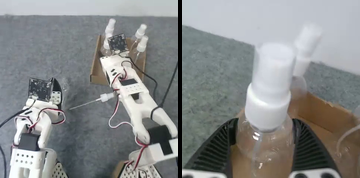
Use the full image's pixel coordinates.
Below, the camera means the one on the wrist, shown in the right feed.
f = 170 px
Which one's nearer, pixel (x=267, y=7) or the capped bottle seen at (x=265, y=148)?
The capped bottle seen at (x=265, y=148).
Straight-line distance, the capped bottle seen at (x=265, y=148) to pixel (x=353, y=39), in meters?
0.397 meters.
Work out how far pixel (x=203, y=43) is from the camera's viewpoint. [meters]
0.448 meters.
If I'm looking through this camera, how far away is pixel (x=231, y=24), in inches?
18.6 inches.
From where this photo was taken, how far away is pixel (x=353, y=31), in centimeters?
40.3 centimeters.
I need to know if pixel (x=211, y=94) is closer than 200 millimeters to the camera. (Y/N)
N.
